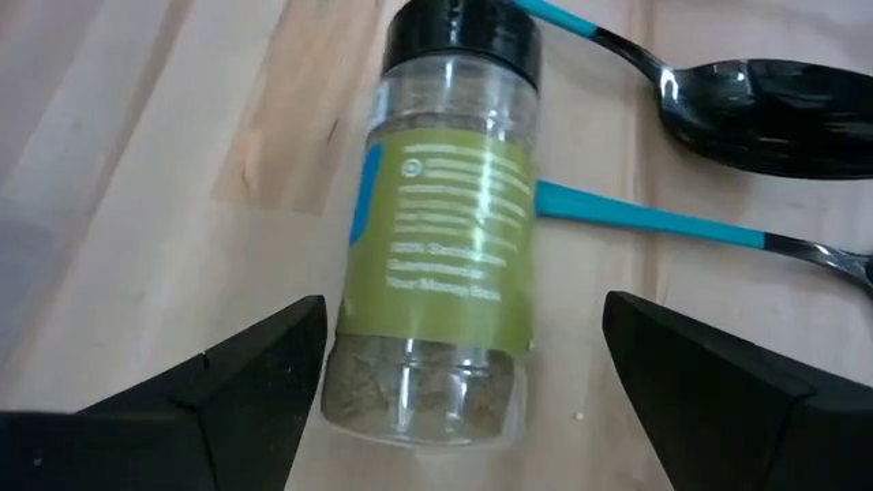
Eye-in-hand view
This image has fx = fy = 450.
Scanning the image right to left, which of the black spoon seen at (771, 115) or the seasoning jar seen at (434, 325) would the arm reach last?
The seasoning jar.
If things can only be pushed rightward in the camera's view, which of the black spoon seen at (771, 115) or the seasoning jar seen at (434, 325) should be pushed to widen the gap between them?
The black spoon.
